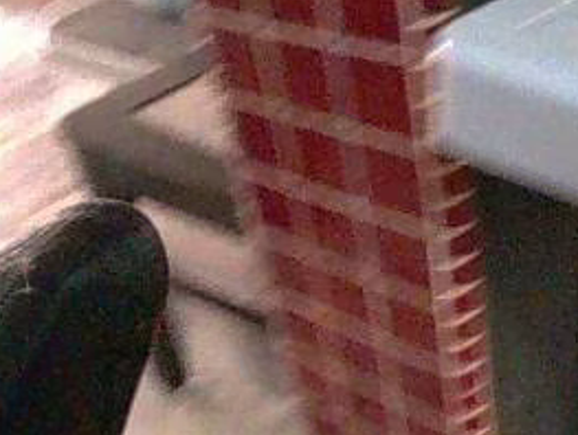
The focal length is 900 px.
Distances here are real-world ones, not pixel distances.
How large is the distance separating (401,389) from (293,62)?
0.218 metres

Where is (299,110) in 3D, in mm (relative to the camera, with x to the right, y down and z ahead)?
(6, -55, 467)

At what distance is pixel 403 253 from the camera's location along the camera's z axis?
46.9 cm

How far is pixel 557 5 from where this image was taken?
0.339 m

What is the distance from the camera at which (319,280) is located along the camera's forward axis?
54.3 cm

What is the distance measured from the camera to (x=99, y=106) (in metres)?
1.044

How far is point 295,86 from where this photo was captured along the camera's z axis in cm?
45.7

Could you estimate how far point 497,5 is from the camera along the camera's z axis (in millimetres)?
346

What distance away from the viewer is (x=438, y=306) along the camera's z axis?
473 millimetres

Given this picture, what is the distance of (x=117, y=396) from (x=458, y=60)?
25.6cm

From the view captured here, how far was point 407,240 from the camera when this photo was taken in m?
0.460

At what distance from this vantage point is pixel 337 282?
531 mm

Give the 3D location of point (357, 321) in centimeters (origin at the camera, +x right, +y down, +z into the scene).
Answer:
(4.1, 6.3, 53.8)

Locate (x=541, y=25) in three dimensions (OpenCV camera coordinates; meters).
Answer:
(0.095, -0.072, 0.328)
